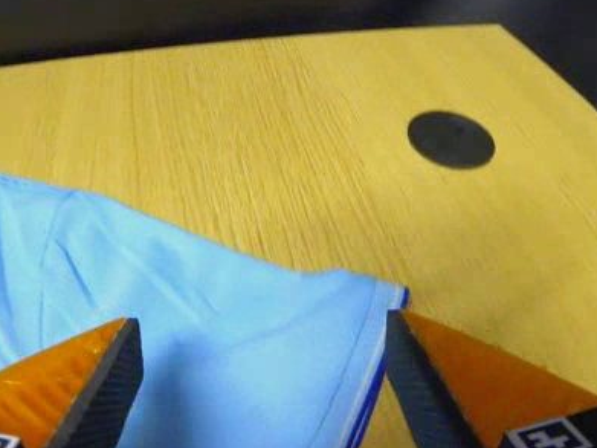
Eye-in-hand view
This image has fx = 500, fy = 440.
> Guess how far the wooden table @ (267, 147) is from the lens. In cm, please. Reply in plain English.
In this image, the depth of the wooden table @ (267, 147) is roughly 25.2 centimetres.
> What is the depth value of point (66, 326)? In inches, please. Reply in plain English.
The camera is separated from point (66, 326) by 7.0 inches.
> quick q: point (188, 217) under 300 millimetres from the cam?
Yes.
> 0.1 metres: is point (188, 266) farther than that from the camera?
Yes.
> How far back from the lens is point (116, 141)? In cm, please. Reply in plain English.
In this image, the depth of point (116, 141) is roughly 24.3 centimetres.
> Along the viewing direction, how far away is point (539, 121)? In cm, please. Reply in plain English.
Point (539, 121) lies at roughly 29.1 centimetres from the camera.
